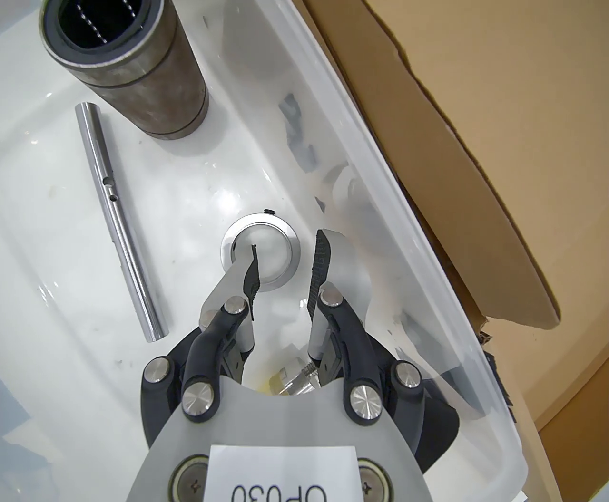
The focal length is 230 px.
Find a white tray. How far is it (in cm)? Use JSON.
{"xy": [380, 265], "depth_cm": 9.0}
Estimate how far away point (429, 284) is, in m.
0.068
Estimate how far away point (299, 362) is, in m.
0.154
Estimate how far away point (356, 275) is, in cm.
10.0
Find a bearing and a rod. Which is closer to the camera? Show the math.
Bearing: pixel (142, 81), depth: about 9.2 cm
Rod: pixel (120, 223), depth: about 14.5 cm
Compare the depths: 9.2 < 14.5
Closer to the camera: bearing
